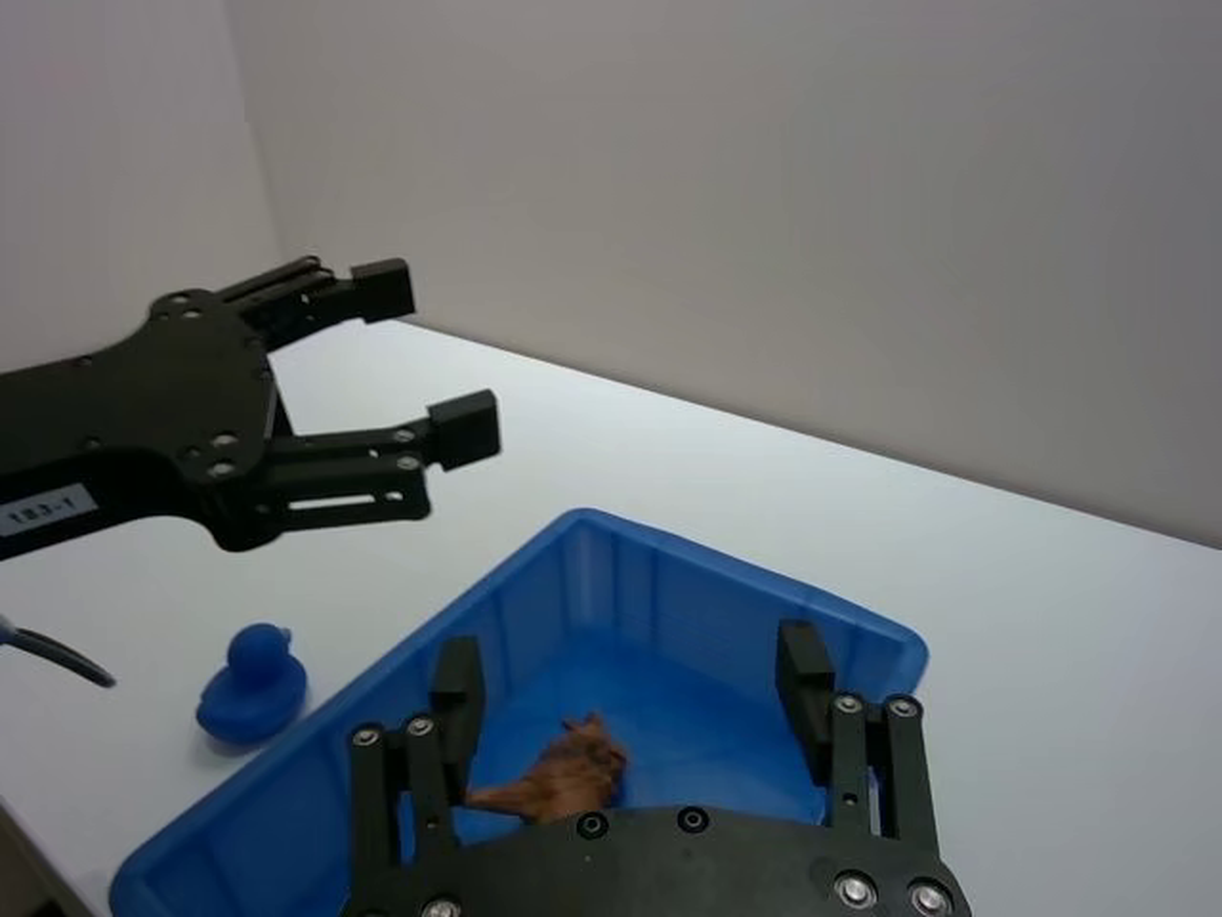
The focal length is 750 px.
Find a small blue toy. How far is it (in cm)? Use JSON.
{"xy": [251, 684], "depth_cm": 34.6}
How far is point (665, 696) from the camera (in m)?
0.362
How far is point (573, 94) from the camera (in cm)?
56.5
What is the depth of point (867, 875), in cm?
9.5
